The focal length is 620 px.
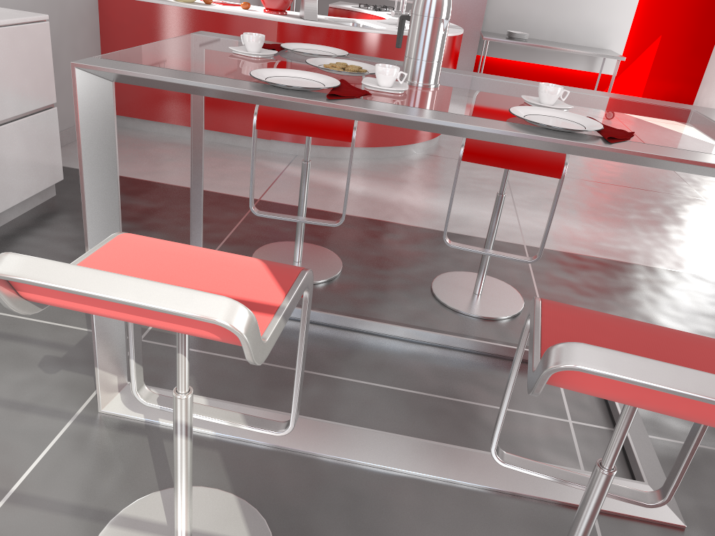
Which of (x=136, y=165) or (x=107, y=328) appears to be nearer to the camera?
(x=107, y=328)

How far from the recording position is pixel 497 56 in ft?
24.9

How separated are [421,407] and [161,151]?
9.15 ft

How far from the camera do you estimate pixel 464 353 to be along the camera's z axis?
7.73 feet

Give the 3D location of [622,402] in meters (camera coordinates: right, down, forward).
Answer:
(0.40, 0.20, 0.93)

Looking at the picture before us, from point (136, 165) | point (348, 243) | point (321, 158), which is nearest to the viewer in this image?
point (348, 243)

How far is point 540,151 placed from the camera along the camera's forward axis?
2.32m

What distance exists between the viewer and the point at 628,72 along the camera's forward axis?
25.4ft

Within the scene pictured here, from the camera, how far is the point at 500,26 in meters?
7.43

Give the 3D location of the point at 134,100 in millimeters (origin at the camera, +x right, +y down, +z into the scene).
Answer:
(-1545, -1163, 4287)

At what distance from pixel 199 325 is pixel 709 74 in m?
8.31

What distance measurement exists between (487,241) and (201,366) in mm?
1308

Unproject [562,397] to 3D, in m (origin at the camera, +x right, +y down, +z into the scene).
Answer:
(0.72, 0.46, 2.18)

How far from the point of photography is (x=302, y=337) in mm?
1298

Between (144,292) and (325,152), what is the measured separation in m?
3.62

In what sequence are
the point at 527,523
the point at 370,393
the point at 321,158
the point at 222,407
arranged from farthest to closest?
the point at 321,158 > the point at 370,393 > the point at 222,407 > the point at 527,523

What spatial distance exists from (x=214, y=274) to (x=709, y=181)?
5.14 metres

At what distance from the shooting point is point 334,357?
2.23 metres

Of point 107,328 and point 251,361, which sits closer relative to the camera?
point 251,361

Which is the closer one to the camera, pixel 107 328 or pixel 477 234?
pixel 107 328

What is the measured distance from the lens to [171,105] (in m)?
4.27

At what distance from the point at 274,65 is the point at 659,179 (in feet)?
13.9

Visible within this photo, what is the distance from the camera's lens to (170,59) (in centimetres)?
155
